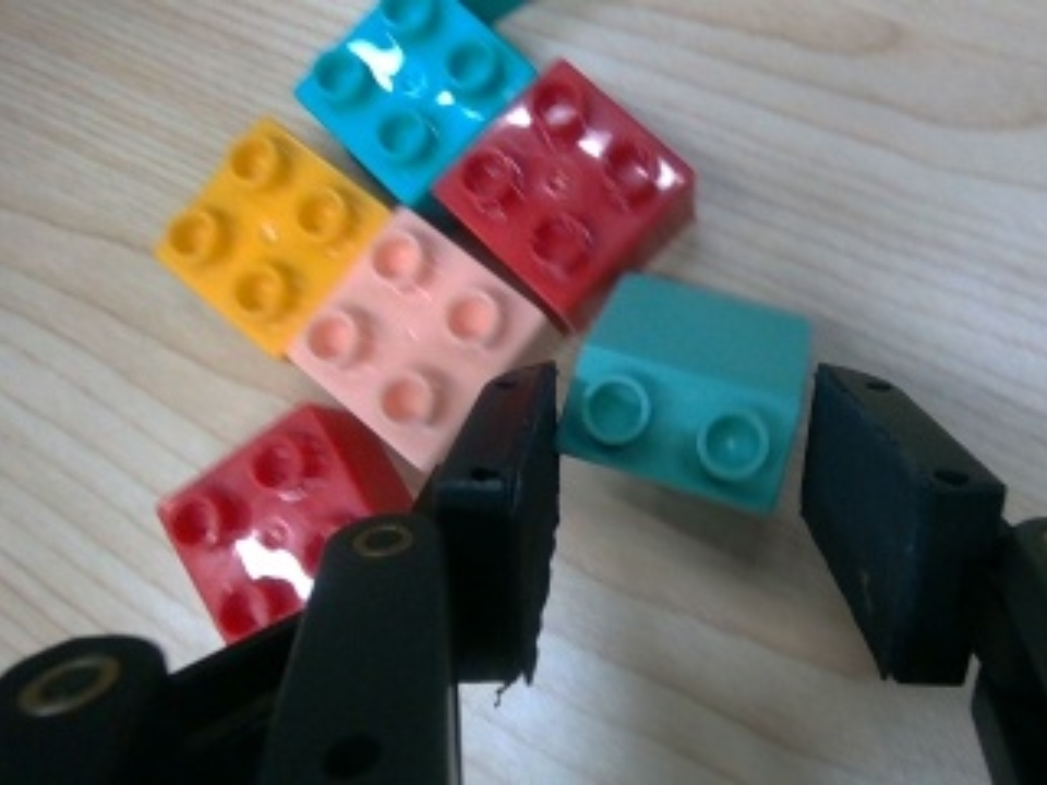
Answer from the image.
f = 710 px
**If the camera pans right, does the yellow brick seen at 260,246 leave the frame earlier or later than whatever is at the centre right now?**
earlier

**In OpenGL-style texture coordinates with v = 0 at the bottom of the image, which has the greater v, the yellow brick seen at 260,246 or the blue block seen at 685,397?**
the yellow brick

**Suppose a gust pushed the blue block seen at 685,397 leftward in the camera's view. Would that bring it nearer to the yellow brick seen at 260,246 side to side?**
yes

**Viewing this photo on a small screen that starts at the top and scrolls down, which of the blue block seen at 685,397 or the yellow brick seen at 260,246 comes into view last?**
the blue block

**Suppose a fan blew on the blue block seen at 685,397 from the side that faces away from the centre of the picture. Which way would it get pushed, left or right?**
left

